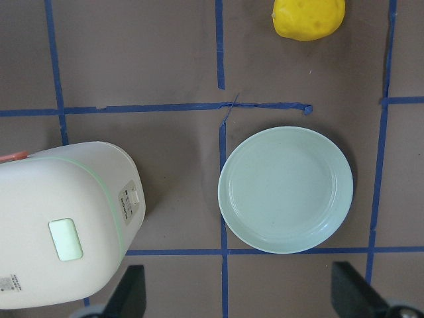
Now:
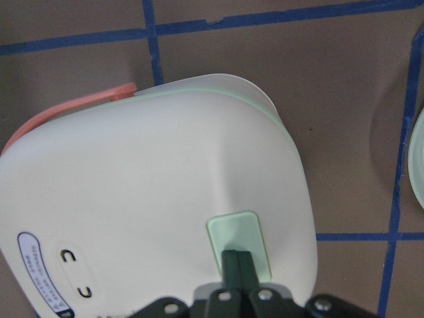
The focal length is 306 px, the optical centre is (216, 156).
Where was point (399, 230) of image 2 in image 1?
[228, 247]
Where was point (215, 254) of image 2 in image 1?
[55, 241]
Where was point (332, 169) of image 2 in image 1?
[180, 204]
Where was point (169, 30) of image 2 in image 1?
[73, 111]
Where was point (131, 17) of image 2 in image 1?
[48, 102]
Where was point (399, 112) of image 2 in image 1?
[216, 169]
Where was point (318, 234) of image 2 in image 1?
[175, 250]
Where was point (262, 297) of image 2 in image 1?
on the gripper
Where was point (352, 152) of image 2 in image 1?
[192, 193]
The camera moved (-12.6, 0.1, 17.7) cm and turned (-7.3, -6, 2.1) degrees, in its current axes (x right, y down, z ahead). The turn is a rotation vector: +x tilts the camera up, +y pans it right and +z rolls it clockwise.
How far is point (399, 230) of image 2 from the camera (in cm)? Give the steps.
Match in image 1: (228, 247)
Lens distortion: small
Corrected for the turn = (228, 247) rotated by (7.3, 6, -2.1) degrees = (262, 205)
Disparity in x = 262 − 399 = -137 px
Pixels from centre = 262 − 216 = 46 px
Depth = (focal length × move right − pixels from centre × move ahead) ÷ disparity = (306 × (-12.6) − 46 × 17.7) ÷ (-137) = (-3855.6 − 814.2) ÷ (-137) = -4669.8 ÷ (-137) = 34.1 cm
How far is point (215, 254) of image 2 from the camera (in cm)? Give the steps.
Match in image 1: (55, 241)
Lens distortion: small
Corrected for the turn = (55, 241) rotated by (7.3, 6, -2.1) degrees = (100, 202)
Disparity in x = 100 − 215 = -115 px
Pixels from centre = 100 − 216 = -116 px
Depth = (focal length × move right − pixels from centre × move ahead) ÷ disparity = (306 × (-12.6) − (-116) × 17.7) ÷ (-115) = (-3855.6 − (-2053.2)) ÷ (-115) = -1802.4 ÷ (-115) = 15.7 cm
